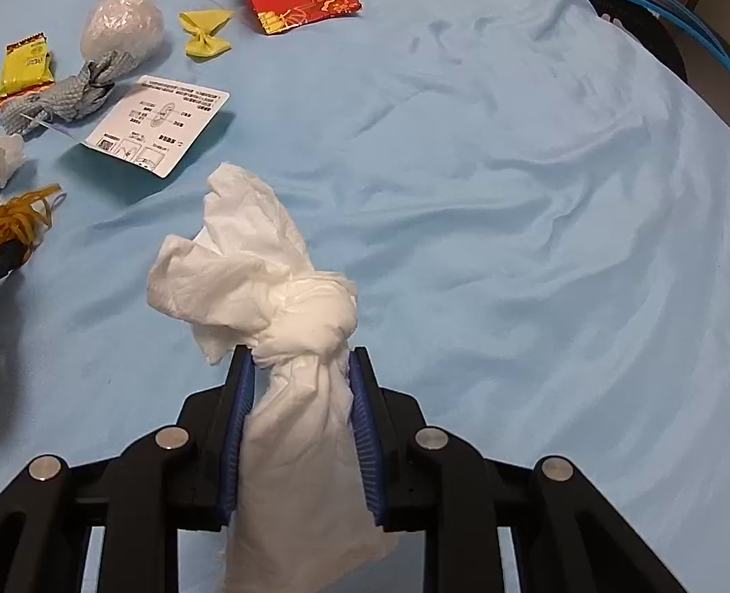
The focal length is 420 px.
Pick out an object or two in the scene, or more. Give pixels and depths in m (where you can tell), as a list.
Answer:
- rubber bands (16,219)
- knotted white tissue (280,308): 0.113 m

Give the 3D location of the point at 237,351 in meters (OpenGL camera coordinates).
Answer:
(-0.033, -0.015, -0.107)

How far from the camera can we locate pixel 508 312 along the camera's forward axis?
0.211m

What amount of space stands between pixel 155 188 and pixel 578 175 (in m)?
0.271

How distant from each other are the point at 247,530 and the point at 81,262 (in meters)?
0.182

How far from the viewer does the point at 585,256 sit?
230 mm

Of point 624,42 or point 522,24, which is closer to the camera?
point 522,24

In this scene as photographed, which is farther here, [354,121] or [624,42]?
[624,42]

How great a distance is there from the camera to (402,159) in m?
0.240

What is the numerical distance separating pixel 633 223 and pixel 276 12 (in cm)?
32.3

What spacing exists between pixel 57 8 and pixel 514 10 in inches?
19.77

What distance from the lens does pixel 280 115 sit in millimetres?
247

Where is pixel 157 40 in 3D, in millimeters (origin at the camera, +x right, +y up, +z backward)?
(-150, 190, -244)

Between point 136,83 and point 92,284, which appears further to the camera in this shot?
point 136,83

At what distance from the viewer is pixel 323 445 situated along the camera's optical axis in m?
0.098

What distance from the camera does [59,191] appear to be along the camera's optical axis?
0.209 metres

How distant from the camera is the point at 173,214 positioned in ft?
0.687

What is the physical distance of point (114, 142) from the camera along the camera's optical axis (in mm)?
225
